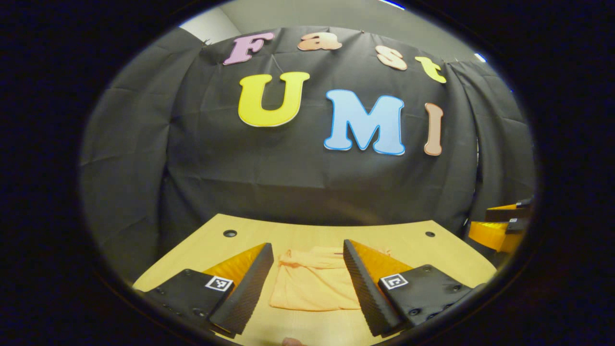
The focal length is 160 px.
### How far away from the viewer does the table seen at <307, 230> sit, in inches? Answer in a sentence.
Seen from the camera, the table seen at <307, 230> lies at a depth of 25.1 inches.

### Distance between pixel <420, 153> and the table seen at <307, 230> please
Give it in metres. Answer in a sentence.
In the real scene, pixel <420, 153> and the table seen at <307, 230> are separated by 0.692 metres, point to point.

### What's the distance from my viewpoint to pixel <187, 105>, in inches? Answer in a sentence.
Relative to the camera, pixel <187, 105> sits at a depth of 24.5 inches.

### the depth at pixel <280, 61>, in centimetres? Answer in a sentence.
Relative to the camera, pixel <280, 61> sits at a depth of 59.7 centimetres.

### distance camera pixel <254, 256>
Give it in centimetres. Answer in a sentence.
The depth of pixel <254, 256> is 10.5 centimetres.

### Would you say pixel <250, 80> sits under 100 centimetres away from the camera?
Yes.

